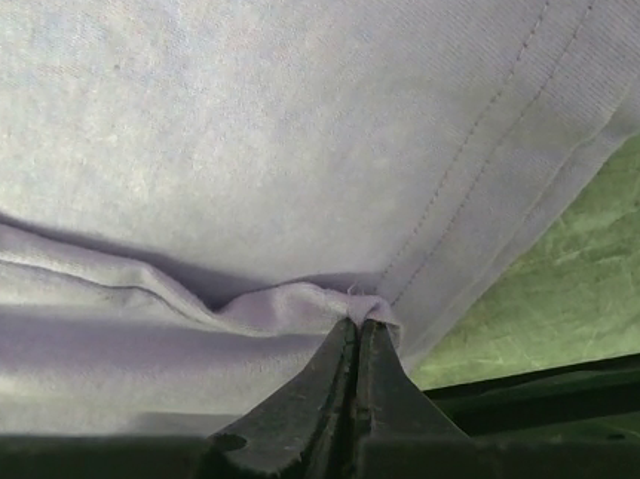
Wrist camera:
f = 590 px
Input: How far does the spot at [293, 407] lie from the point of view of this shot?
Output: ~89 millimeters
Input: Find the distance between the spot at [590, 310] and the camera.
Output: ~151 millimeters
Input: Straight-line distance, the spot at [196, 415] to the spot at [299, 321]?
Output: ~60 millimeters
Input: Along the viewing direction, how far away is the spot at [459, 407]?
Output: ~191 millimeters
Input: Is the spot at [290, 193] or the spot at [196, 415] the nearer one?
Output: The spot at [290, 193]
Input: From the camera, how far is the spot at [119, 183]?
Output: ~136 millimeters
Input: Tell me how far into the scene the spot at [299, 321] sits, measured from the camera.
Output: ~156 millimeters
